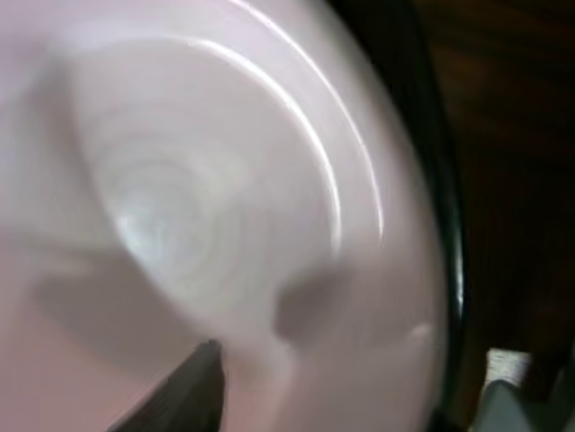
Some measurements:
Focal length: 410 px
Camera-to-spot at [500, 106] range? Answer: About 0.094 m.
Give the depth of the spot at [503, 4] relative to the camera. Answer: I'd say 0.086 m.
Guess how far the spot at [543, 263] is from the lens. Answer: Somewhere near 0.106 m.
